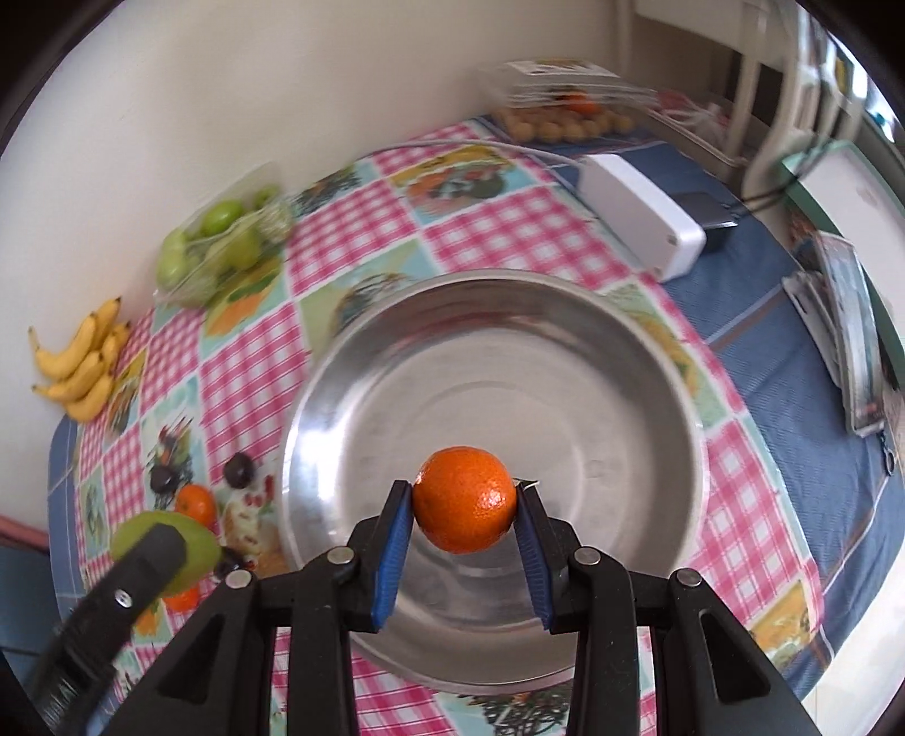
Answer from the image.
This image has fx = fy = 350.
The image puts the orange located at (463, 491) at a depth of 102 millimeters.
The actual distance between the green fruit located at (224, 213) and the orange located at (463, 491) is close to 382 millimeters.
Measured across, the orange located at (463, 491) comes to 33 millimeters.
